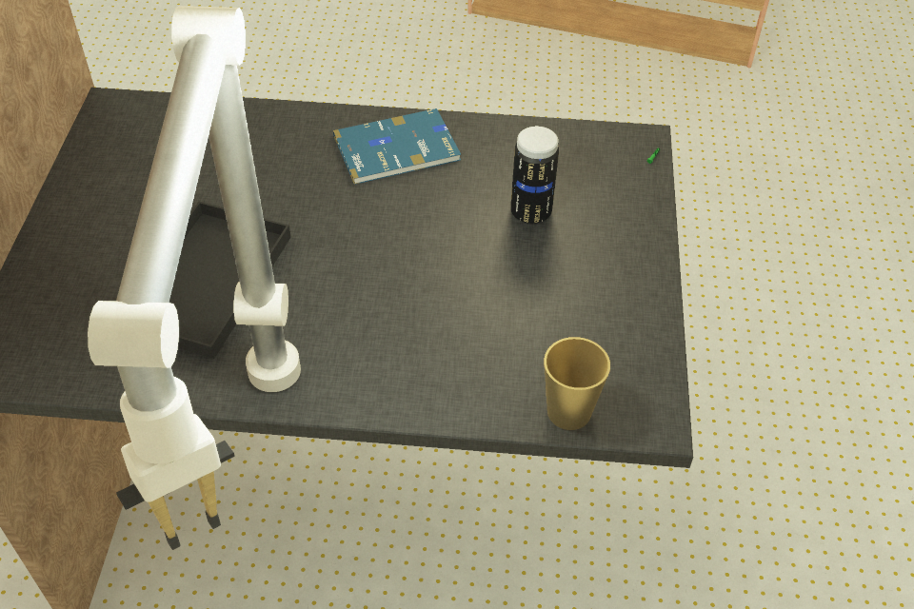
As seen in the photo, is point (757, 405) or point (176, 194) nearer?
point (176, 194)

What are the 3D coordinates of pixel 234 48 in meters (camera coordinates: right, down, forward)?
(-0.215, -0.248, 1.026)

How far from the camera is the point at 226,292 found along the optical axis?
155.7 centimetres

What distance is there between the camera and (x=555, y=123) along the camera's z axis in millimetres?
1822

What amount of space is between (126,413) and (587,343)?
647 millimetres

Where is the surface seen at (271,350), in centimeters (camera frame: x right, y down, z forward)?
(-24.4, 6.1, 139.7)

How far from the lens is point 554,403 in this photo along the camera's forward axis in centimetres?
137.4

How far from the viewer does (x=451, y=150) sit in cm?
175.2

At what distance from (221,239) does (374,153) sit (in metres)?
0.294

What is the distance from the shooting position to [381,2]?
3373 mm

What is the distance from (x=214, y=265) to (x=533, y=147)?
506mm

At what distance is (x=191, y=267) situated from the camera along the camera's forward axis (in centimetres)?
158.8

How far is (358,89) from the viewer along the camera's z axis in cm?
308.4

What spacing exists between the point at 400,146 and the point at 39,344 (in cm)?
64.4

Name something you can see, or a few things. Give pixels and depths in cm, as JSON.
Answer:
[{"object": "jar", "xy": [534, 174], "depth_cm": 157.7}, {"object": "cup", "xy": [578, 372], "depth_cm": 141.4}]

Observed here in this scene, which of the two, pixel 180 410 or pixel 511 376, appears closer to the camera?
pixel 180 410

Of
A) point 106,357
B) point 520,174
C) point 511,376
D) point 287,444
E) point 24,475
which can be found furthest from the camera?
point 287,444

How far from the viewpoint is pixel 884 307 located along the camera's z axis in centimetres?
256.8
